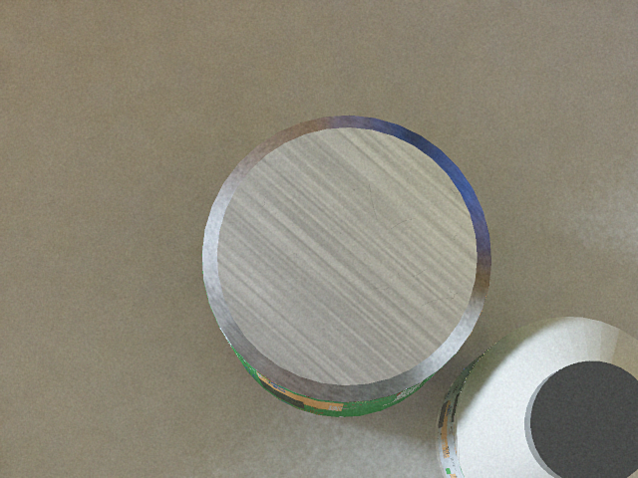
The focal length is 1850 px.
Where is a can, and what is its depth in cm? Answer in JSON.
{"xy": [346, 263], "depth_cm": 46.8}
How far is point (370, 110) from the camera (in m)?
0.586
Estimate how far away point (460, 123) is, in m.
0.585
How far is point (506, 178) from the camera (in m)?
0.583
